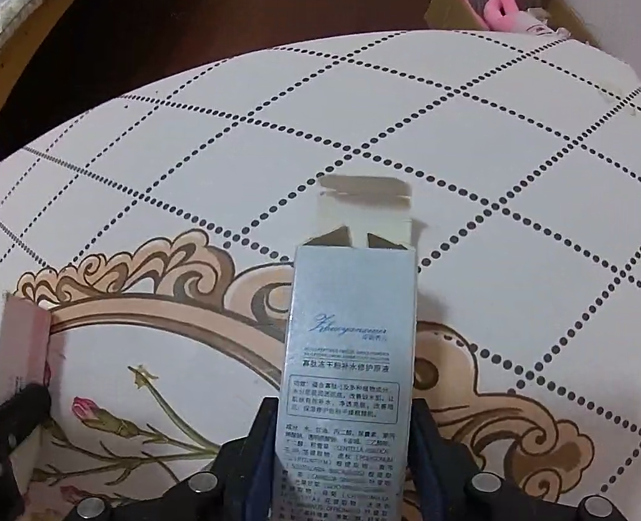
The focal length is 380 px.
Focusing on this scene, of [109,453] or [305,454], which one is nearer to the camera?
[305,454]

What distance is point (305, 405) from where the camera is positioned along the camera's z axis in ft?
0.297

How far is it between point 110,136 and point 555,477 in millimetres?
269

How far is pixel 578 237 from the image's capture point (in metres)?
0.128

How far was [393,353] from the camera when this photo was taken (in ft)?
0.302

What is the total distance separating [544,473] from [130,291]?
0.581 ft

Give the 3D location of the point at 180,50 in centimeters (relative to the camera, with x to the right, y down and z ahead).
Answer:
(-39.4, -60.0, 91.8)

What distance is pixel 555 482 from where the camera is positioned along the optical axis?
0.320ft

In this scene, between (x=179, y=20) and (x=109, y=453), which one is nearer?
(x=109, y=453)

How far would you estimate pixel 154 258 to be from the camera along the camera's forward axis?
0.511ft

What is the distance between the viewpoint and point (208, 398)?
130mm

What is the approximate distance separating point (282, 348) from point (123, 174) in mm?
127

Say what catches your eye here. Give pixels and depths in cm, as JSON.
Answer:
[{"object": "table", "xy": [532, 150], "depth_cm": 14.6}]

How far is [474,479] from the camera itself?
65mm

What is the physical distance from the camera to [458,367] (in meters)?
0.119

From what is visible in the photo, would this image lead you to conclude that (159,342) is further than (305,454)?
Yes

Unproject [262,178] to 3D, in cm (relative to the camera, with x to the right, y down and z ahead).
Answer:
(-2.5, -3.5, 16.1)

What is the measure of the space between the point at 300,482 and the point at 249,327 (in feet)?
0.211
